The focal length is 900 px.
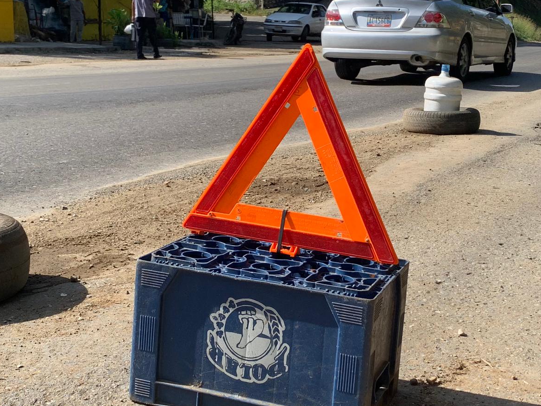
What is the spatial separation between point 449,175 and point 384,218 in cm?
158

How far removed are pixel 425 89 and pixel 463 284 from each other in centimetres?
518

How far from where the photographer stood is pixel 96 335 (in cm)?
363

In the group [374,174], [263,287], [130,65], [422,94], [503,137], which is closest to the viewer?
[263,287]

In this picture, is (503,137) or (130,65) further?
(130,65)

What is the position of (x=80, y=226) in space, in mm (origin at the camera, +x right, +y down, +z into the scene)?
(-1123, 136, 5401)

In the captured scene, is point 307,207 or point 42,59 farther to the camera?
point 42,59

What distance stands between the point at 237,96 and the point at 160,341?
9.89 metres

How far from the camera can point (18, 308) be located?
3998mm

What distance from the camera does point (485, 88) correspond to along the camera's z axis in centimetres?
1421

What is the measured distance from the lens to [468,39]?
14.1 metres

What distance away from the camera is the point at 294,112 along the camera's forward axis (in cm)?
310

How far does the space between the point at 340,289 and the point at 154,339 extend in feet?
2.12

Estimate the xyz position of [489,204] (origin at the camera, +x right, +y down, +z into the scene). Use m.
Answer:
(1.49, 0.01, 6.05)

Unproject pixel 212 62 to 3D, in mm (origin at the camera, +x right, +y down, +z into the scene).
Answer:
(-1326, -3255, 20775)

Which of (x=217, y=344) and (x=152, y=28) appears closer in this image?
(x=217, y=344)

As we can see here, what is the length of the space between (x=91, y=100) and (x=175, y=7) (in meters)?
21.5

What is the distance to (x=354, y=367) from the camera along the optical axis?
2649 mm

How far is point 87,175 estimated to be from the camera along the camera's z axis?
22.8 ft

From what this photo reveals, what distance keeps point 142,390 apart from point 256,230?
0.65m

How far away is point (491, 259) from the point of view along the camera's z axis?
15.8 feet

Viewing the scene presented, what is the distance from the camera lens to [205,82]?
14645mm

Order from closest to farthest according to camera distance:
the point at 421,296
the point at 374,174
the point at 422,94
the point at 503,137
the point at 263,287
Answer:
the point at 263,287
the point at 421,296
the point at 374,174
the point at 503,137
the point at 422,94
